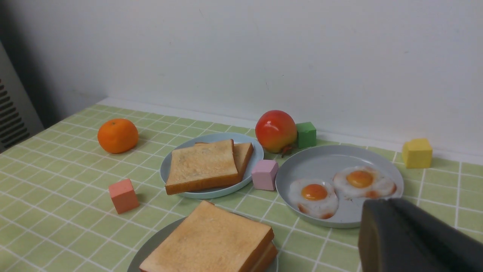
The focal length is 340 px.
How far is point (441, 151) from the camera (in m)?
0.581
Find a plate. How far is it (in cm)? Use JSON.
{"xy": [316, 163], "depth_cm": 59.0}
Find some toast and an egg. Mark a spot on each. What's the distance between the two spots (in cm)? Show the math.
Toast: at (203, 166), depth ≈ 57.0 cm
Egg: at (312, 195), depth ≈ 51.2 cm
Gap in the image plane ≈ 17.5 cm
Depth gap = 57.0 − 51.2 = 5.8 cm
Straight-line distance = √(gap in the image plane² + depth gap²) = √(17.5² + 5.8²) = 18.4 cm
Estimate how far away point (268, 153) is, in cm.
64.6
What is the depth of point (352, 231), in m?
0.459
